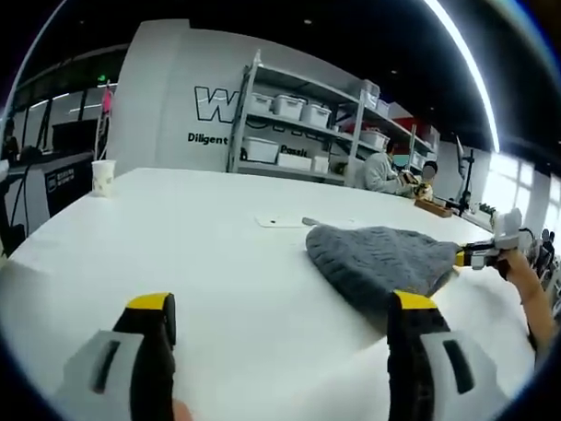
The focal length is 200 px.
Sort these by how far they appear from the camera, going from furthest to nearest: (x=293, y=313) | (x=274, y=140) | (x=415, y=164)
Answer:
(x=415, y=164)
(x=274, y=140)
(x=293, y=313)

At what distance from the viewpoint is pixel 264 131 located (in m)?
2.523

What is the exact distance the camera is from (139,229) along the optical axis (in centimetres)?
25.4

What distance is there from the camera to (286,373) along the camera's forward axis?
106 mm

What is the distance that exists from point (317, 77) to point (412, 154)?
227.2 cm

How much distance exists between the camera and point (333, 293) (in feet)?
0.683

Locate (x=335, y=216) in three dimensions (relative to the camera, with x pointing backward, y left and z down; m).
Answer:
(-0.521, -0.152, 0.015)

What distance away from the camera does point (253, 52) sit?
2.041 meters

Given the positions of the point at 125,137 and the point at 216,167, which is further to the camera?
the point at 216,167

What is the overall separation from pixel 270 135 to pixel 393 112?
123.64 inches

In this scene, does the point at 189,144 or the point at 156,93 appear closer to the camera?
the point at 156,93

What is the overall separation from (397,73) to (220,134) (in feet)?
10.084

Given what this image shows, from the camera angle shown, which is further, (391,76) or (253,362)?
(391,76)

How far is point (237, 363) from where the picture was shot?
10.8 cm

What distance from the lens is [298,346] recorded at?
0.133 meters

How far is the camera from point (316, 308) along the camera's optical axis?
18.2cm

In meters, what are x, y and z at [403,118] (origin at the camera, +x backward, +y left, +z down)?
(-3.697, -3.047, -2.268)

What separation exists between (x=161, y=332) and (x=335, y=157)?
3.244m

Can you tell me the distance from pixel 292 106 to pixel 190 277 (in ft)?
6.936

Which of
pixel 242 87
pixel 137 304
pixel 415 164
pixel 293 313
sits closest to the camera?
pixel 137 304

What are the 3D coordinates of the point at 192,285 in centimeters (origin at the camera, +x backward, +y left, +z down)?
(-18.0, 9.3, 7.9)

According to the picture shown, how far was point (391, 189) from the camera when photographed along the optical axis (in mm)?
1520

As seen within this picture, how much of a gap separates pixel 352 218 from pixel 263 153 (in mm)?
1900
